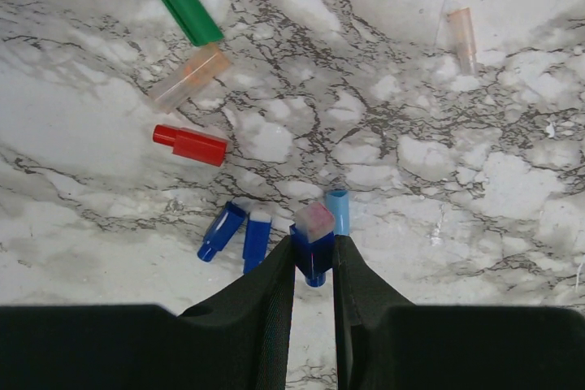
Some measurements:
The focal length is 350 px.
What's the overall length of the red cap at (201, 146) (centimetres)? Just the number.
3.4
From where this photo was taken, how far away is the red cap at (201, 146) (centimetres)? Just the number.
17.0
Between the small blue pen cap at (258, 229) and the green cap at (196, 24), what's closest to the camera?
green cap
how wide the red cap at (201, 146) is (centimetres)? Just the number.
1.3
